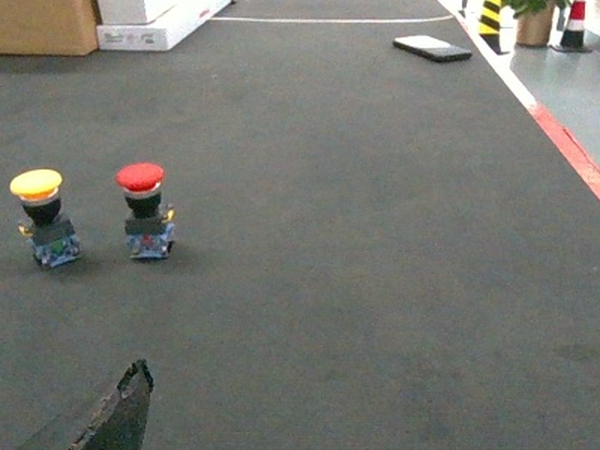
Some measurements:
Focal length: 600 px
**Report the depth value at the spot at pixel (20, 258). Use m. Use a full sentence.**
From where the picture was taken, the spot at pixel (20, 258) is about 0.541 m away.

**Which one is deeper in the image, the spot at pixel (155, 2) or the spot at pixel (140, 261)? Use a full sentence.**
Of the spot at pixel (140, 261) and the spot at pixel (155, 2), the one with the larger depth is the spot at pixel (155, 2).

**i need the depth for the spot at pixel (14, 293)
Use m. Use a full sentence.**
The spot at pixel (14, 293) is at a depth of 0.495 m.

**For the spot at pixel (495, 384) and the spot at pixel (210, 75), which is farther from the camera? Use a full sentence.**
Of the spot at pixel (495, 384) and the spot at pixel (210, 75), the camera is farther from the spot at pixel (210, 75).

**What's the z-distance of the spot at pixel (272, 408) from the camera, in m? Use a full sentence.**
The camera is separated from the spot at pixel (272, 408) by 0.378 m.

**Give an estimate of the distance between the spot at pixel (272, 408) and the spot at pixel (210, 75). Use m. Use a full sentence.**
Taking depth into account, the spot at pixel (272, 408) and the spot at pixel (210, 75) are 0.772 m apart.

